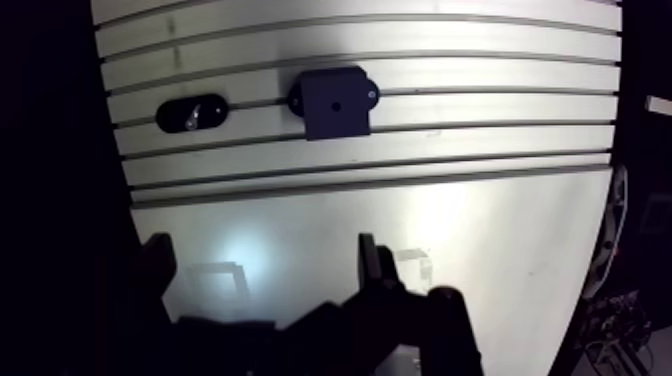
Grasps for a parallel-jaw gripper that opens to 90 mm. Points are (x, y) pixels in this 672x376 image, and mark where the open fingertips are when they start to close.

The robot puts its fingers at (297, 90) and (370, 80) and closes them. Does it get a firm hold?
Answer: Yes

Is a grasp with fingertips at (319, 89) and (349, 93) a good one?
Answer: No

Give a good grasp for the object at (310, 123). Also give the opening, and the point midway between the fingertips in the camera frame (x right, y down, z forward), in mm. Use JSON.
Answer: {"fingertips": [[298, 106], [372, 99]], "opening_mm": 90, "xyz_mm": [4, -115, 452]}

